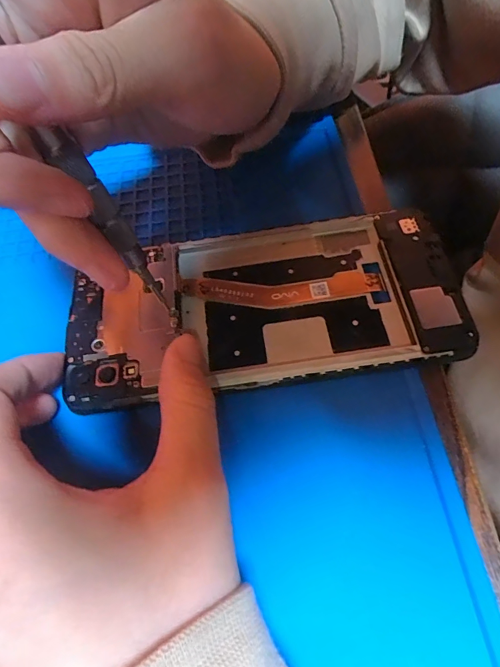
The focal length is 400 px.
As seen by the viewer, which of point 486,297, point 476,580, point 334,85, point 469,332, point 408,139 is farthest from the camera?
point 408,139

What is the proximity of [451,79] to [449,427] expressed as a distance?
298 millimetres

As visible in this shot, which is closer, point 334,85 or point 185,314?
point 185,314

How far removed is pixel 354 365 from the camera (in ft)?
0.467

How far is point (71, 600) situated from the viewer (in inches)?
3.14

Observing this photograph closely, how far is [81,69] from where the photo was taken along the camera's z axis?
96mm

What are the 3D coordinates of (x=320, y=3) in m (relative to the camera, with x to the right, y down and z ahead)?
(0.030, -0.141, 0.172)

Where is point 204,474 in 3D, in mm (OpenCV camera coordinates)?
(-12, 36, 104)

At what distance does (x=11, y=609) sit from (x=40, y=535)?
0.51 inches

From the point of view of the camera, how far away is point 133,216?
0.194 m

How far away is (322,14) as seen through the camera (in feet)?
0.565

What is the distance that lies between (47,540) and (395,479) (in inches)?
3.96

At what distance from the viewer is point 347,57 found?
0.623ft

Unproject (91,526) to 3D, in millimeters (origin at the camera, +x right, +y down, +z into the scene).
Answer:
(-35, 43, 89)

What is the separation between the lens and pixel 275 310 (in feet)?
0.522

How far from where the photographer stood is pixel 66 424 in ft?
0.480

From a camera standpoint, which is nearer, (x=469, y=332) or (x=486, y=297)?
(x=469, y=332)

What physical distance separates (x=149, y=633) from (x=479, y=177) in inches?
21.58

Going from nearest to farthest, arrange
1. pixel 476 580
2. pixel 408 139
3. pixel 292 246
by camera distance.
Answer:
pixel 476 580 < pixel 292 246 < pixel 408 139

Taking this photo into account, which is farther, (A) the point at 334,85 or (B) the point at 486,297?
(B) the point at 486,297

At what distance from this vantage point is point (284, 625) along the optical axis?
113 mm

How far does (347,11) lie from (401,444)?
0.186 meters

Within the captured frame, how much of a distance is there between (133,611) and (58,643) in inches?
0.54
